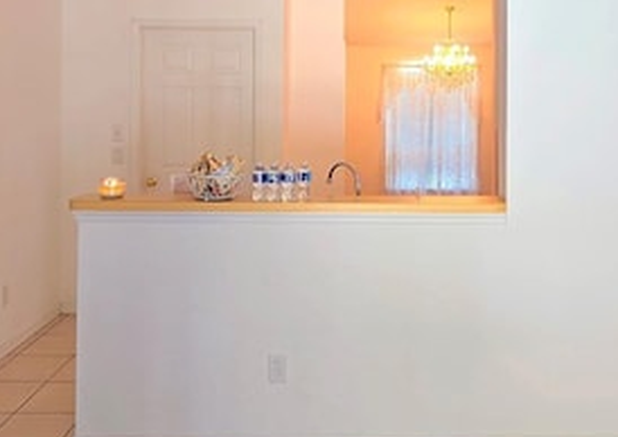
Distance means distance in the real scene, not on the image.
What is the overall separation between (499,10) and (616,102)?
652mm

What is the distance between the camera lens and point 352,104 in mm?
8945

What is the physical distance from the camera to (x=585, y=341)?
9.12ft

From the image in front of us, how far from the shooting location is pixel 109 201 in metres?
2.81

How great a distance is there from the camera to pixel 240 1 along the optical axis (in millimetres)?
4334

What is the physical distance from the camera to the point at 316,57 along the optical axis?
528 cm

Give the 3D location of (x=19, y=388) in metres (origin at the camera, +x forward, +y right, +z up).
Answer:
(3.57, -1.47, -0.83)

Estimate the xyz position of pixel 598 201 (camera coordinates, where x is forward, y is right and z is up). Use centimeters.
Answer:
(269, 123, 8)

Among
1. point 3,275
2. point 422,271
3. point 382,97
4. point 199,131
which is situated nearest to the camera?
point 422,271

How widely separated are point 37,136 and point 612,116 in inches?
133

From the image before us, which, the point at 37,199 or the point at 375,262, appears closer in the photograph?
the point at 375,262

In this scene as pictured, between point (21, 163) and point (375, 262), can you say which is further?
point (21, 163)

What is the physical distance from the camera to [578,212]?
270 cm

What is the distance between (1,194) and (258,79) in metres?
1.75

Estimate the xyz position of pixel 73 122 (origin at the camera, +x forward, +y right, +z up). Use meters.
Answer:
(4.48, -1.62, 0.69)

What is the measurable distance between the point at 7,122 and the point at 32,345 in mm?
1353

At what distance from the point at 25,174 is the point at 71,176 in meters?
0.52

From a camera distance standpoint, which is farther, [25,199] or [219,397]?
[25,199]

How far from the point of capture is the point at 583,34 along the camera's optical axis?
2579 millimetres

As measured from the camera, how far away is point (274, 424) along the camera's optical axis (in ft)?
9.48

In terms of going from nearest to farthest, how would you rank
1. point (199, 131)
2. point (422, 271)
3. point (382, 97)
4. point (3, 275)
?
1. point (422, 271)
2. point (3, 275)
3. point (199, 131)
4. point (382, 97)

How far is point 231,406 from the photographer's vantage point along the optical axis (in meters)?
2.89

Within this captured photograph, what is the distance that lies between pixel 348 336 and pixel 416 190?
6444mm
